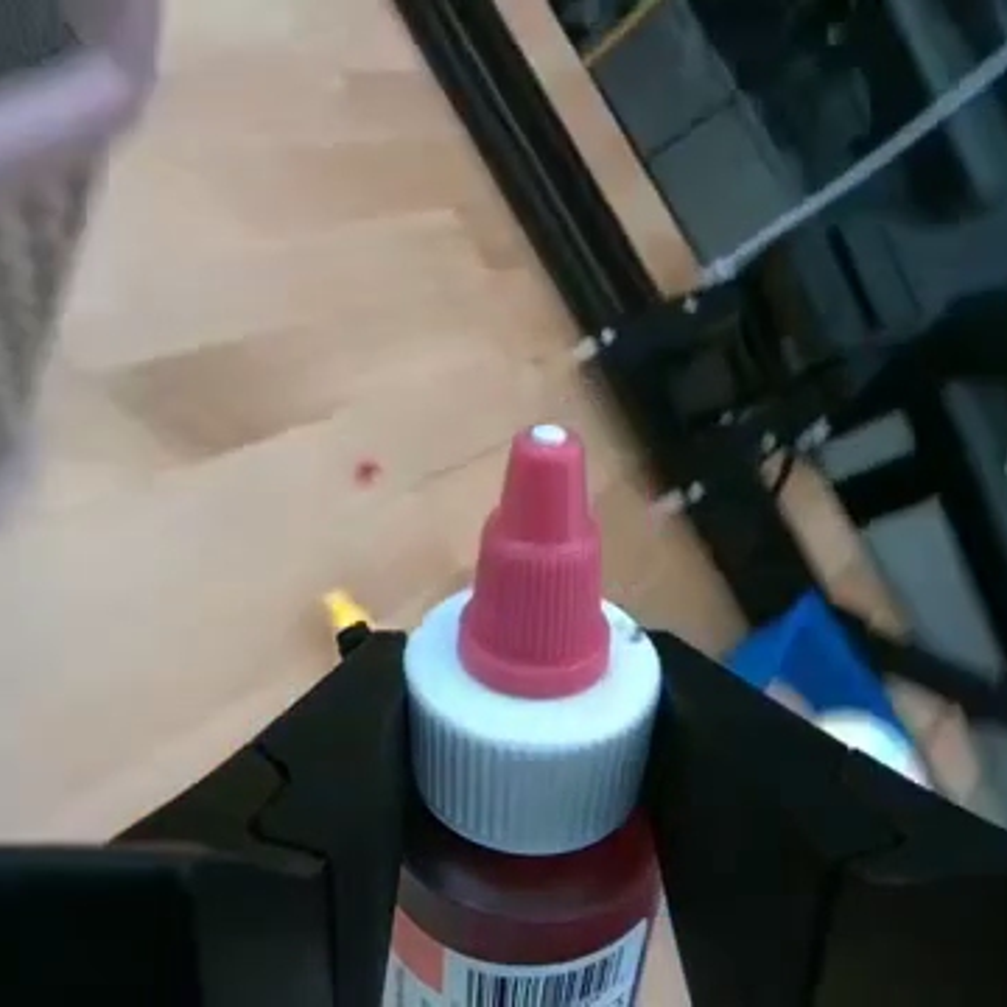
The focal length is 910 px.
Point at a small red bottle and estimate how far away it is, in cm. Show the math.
Pixel: (530, 658)
Edges: (411, 712), (651, 726)
Apparent size = sqrt((651 - 411)^2 + (726 - 712)^2) = 240 px
Physical size: about 2.3 cm
Distance = focal length * physical size / apparent size = 910 * 2.3 / 240 = 8.7 cm
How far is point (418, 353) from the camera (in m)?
0.479
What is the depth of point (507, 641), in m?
0.086
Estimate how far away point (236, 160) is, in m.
0.451
